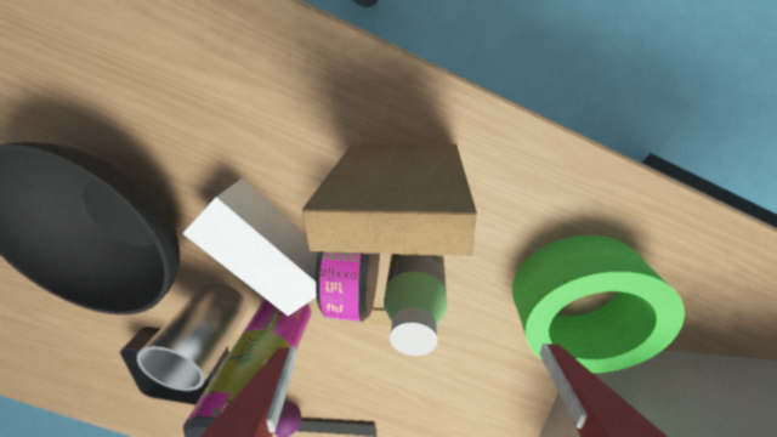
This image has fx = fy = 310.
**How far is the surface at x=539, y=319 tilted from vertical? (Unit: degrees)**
90

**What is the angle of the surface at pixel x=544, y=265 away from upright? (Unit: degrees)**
0

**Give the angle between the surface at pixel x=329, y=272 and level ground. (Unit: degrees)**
29

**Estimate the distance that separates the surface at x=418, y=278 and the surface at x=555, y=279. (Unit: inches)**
4.2

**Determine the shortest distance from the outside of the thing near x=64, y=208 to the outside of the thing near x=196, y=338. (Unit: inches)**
0.8

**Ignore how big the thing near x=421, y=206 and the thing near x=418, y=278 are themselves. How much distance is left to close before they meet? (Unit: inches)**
2.0

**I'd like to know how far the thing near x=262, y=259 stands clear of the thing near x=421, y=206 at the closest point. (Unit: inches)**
3.0

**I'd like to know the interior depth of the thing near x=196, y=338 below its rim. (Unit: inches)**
3.2

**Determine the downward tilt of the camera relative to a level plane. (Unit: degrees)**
60

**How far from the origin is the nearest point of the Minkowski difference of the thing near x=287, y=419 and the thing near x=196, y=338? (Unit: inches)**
5.7

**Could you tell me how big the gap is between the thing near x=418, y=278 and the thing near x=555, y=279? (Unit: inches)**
2.7

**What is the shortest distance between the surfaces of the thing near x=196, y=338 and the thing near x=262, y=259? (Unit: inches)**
2.5

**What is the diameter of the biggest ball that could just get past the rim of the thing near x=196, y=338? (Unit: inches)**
2.1

